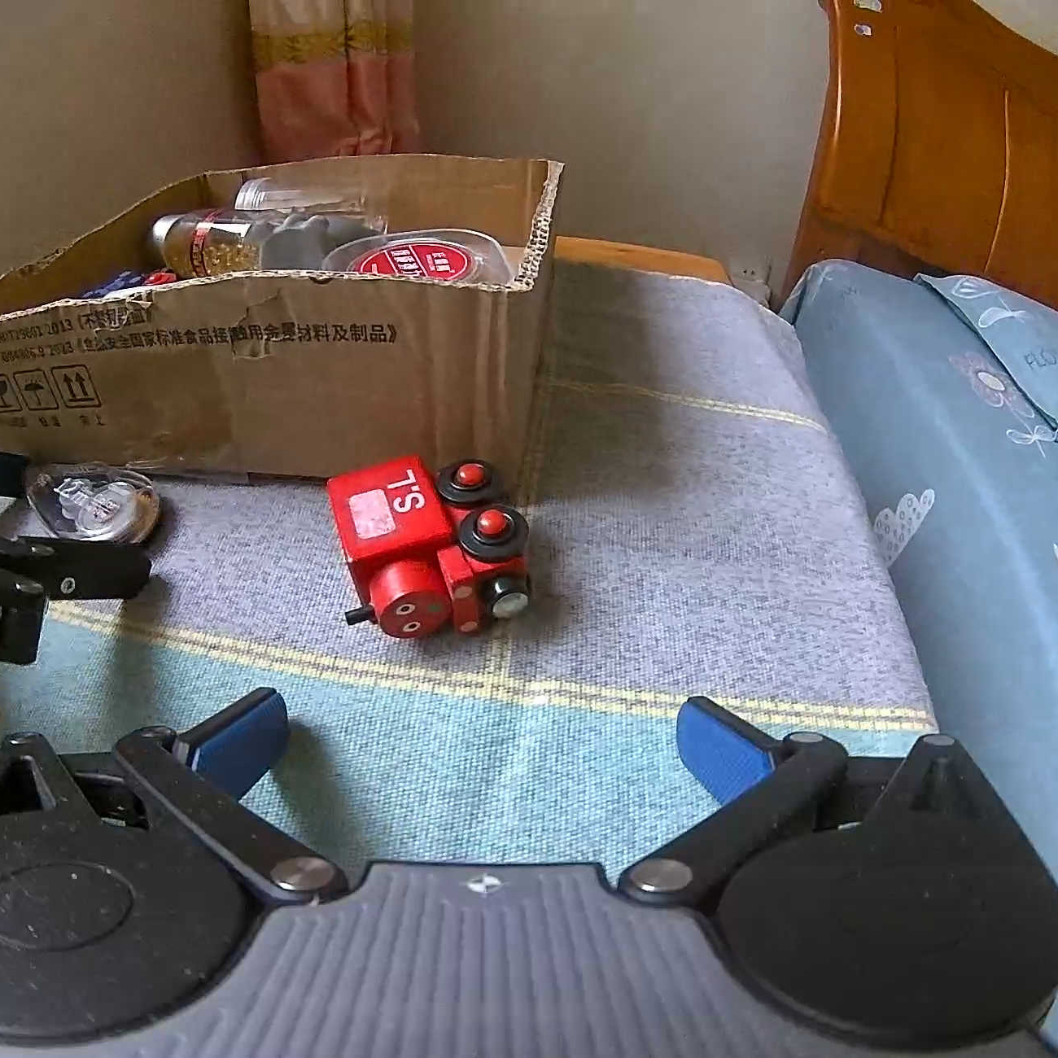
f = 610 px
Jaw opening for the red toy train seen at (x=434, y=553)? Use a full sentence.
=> In reality, the red toy train seen at (x=434, y=553) is 4.8 cm wide.
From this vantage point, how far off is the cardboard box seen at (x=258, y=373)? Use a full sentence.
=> Along the camera's viewing axis, the cardboard box seen at (x=258, y=373) is 17.1 cm out.
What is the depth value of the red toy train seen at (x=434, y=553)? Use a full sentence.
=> The red toy train seen at (x=434, y=553) appears at a camera distance of 15.8 cm.
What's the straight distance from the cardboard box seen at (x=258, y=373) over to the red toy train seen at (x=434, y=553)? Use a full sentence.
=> Measured in 3D, the distance from the cardboard box seen at (x=258, y=373) to the red toy train seen at (x=434, y=553) is 8.1 cm.
